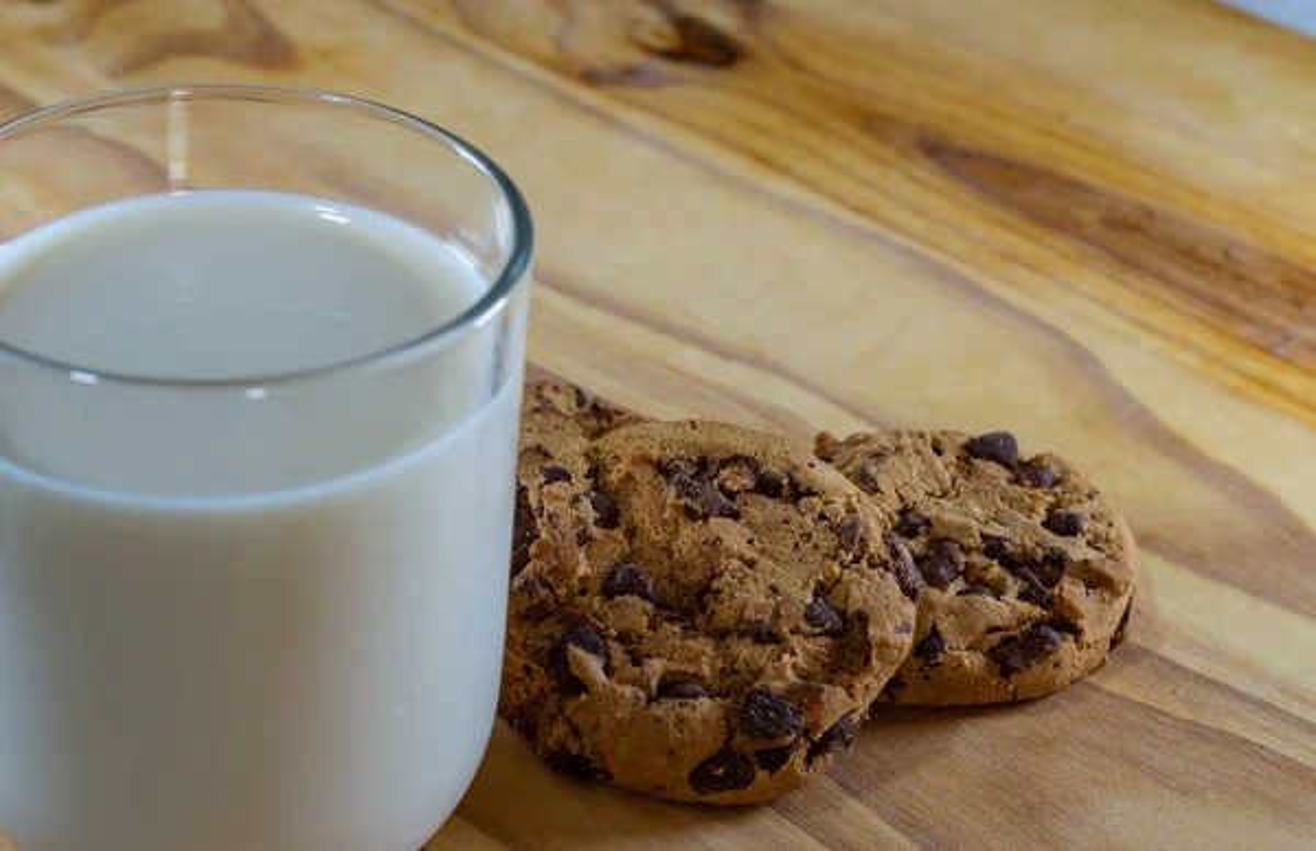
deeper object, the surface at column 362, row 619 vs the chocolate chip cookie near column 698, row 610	the chocolate chip cookie near column 698, row 610
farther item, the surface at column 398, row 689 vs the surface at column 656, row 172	the surface at column 656, row 172
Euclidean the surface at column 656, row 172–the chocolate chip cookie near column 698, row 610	7 inches
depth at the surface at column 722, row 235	21 inches
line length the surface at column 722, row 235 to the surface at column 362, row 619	8 inches
